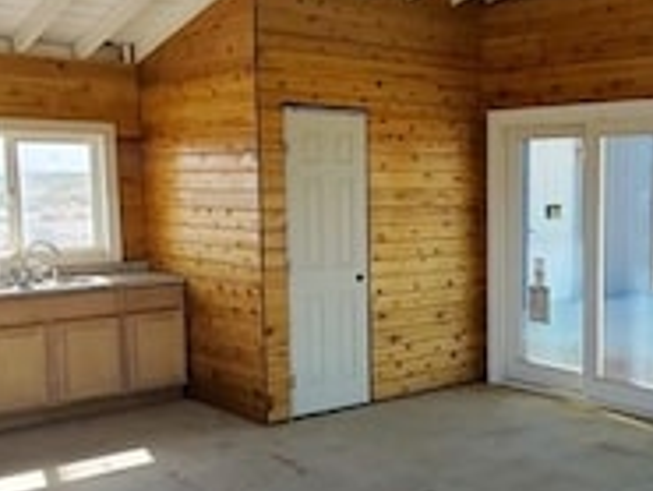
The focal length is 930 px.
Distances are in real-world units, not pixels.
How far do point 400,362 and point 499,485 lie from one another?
1.96 metres

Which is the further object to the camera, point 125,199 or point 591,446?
point 125,199

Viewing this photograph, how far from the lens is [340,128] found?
6035mm

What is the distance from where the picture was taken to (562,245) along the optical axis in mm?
6130

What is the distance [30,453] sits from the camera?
18.2 feet

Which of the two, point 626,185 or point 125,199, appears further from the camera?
point 125,199

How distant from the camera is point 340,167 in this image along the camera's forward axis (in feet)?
19.9

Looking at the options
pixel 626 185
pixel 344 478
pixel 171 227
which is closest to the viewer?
pixel 344 478

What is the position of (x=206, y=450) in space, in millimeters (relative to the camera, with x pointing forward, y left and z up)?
(5425, 612, -1139)

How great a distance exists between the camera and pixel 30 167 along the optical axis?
6.64 metres

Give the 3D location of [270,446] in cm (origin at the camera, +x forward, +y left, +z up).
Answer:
(543, 27, -114)

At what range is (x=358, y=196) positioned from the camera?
6152 millimetres

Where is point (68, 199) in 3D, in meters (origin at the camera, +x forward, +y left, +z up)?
(6.80, 1.65, 0.30)

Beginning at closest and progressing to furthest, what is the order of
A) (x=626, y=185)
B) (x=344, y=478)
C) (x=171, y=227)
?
1. (x=344, y=478)
2. (x=626, y=185)
3. (x=171, y=227)

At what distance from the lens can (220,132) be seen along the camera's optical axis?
19.8ft

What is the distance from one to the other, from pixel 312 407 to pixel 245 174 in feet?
4.97

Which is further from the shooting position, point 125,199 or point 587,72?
point 125,199

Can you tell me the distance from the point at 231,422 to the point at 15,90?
2.54m

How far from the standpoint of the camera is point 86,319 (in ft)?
20.4

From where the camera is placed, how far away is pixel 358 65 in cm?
606

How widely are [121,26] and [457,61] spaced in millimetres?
2157

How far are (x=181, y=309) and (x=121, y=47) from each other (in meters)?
1.84

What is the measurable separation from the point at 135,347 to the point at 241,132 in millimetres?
1608
